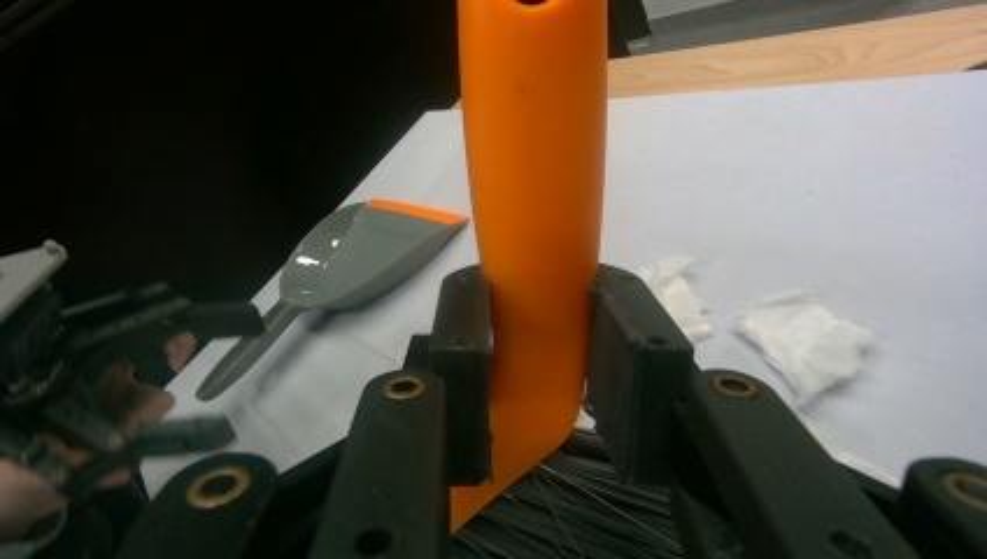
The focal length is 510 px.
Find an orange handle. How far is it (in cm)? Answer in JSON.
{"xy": [531, 43], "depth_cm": 7.7}
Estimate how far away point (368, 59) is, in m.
0.846
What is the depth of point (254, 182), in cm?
76.9
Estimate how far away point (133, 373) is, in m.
0.290
